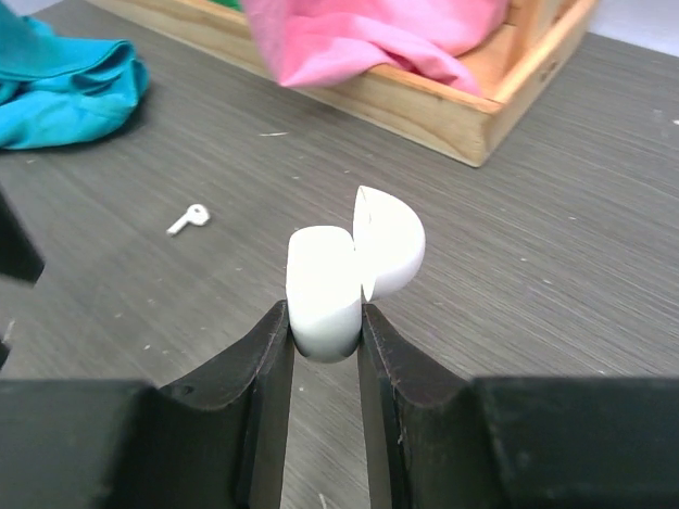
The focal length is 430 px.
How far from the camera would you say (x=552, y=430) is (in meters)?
0.03

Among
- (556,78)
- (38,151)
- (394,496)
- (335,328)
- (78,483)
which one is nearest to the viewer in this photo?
(78,483)

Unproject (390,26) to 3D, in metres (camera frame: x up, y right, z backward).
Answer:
(0.196, 0.044, -0.368)

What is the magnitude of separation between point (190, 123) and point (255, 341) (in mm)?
350

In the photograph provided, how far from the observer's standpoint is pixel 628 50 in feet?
1.45

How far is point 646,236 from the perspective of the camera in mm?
306

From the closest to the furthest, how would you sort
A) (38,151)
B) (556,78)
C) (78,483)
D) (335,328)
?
(78,483) < (335,328) < (38,151) < (556,78)

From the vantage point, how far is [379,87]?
35.3 cm

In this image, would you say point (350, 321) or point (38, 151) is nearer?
point (350, 321)

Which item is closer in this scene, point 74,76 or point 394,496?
point 394,496

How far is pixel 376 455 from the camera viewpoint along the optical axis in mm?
85

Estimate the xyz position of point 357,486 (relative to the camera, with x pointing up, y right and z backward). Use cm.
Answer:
(-12.0, 1.0, -21.7)

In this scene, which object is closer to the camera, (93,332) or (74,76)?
(93,332)

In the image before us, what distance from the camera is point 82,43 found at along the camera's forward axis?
0.46 m

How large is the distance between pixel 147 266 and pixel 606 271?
12.61 inches

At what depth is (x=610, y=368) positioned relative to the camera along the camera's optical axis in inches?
9.87

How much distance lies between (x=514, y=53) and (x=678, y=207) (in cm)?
17.7

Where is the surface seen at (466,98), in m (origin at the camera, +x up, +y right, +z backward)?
(0.115, 0.094, -0.317)

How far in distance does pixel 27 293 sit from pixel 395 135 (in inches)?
12.31

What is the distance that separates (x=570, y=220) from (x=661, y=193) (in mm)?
80

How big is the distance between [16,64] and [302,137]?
280 millimetres

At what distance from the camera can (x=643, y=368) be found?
25.0cm

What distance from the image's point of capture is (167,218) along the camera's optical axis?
331mm
